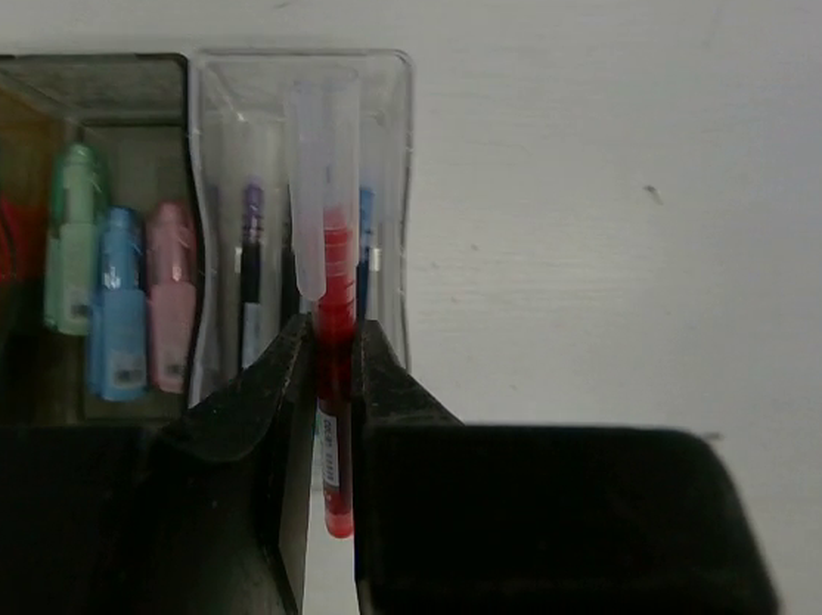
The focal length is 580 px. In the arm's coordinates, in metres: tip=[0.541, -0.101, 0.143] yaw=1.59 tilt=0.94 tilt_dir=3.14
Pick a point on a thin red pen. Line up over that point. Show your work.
Thin red pen: pixel (335, 254)
Going straight down, the gripper lands at: (338, 331)
Offset right in the image: about 0.000 m
Offset up in the image: about 0.018 m
Image right, in the arm's axes = (cos(yaw), sin(yaw)) = (cos(1.59), sin(1.59)) = (-0.019, 1.000)
Image up, in the arm's axes = (-sin(yaw), cos(yaw)) = (-1.000, -0.019)
Move = offset right * image right + offset up * image up = 0.000 * (-0.019, 1.000) + 0.018 * (-1.000, -0.019) = (-0.018, 0.000) m
Target = tip + move = (0.541, -0.101) + (-0.018, 0.000) = (0.523, -0.101) m
Length of the move = sqrt((-0.018)^2 + 0.000^2) = 0.018 m
Already lined up (within 0.02 m)? 0.018 < 0.02, so yes
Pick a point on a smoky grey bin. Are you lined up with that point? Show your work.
Smoky grey bin: pixel (77, 81)
Going straight down, the gripper lands at: (338, 331)
Offset right in the image: about -0.106 m
Offset up in the image: about 0.094 m
Image right, in the arm's axes = (cos(yaw), sin(yaw)) = (cos(1.59), sin(1.59)) = (-0.019, 1.000)
Image up, in the arm's axes = (-sin(yaw), cos(yaw)) = (-1.000, -0.019)
Move = offset right * image right + offset up * image up = -0.106 * (-0.019, 1.000) + 0.094 * (-1.000, -0.019) = (-0.092, -0.108) m
Target = tip + move = (0.541, -0.101) + (-0.092, -0.108) = (0.449, -0.209) m
Length of the move = sqrt((-0.092)^2 + (-0.108)^2) = 0.142 m
Lined up (within 0.02 m)? 0.142 >= 0.02, so no
